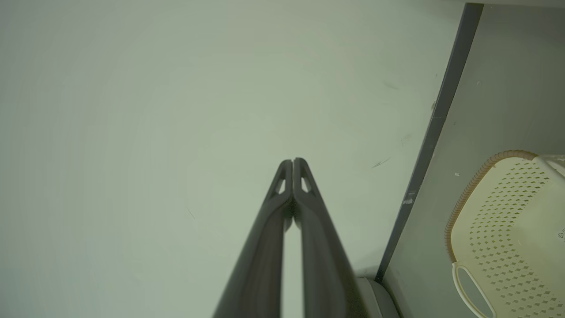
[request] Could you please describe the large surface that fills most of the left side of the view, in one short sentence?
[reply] It is a plain, pale, smooth surface with a few faint marks.
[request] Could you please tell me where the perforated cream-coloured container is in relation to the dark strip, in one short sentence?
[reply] It is to the right of the dark strip.
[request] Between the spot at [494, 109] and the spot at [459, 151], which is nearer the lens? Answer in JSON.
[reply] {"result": "spot at [494, 109]"}
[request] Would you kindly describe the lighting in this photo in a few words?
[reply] Dim, with a slight greenish tint.
